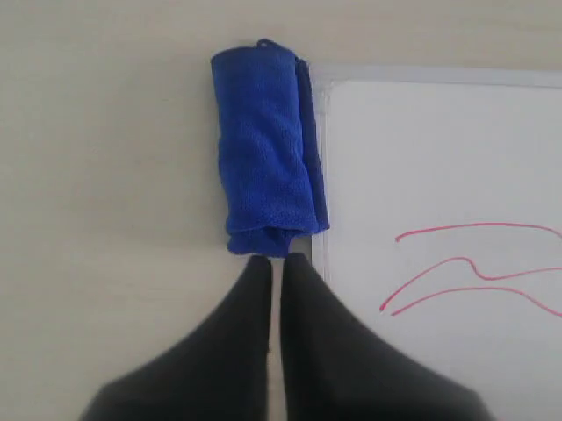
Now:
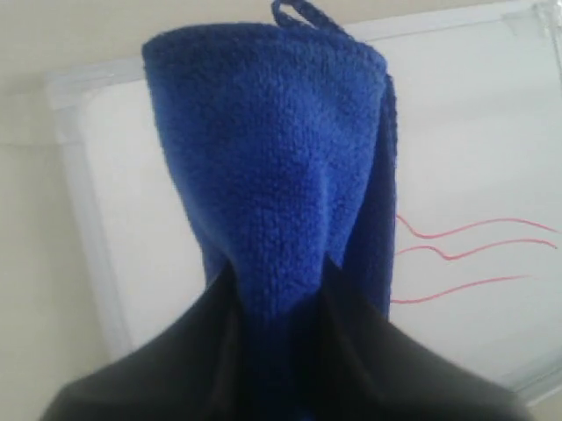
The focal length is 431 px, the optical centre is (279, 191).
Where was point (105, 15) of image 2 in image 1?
[356, 34]
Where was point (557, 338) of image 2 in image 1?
out of view
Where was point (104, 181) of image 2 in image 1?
[330, 144]
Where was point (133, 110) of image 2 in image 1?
[361, 100]
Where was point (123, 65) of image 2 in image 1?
[361, 68]
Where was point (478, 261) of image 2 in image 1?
out of view
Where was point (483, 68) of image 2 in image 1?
out of view
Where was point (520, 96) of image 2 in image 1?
out of view
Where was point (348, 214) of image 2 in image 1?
moved
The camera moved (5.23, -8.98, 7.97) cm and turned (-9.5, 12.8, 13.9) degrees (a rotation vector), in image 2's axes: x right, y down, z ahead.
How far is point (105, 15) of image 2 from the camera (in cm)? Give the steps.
In image 1: (356, 34)
Lens distortion: small
With the camera's turn undone = (356, 34) rotated by (9.5, -12.8, -13.9) degrees = (210, -55)
Parallax in x = 210 - 105 = 105 px
Pixels from centre = 210 - 279 = -69 px
Depth = (focal length · move right - pixels from centre · move ahead) / parallax = (431 · 5.23 - (-69) · 7.97) / 105 = (2254.13 - (-549.93)) / 105 = 2804.06 / 105 = 26.7 cm
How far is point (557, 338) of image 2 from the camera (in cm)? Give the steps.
In image 1: out of view, so can't triangulate
Depth by eye ≈ 35.7 cm
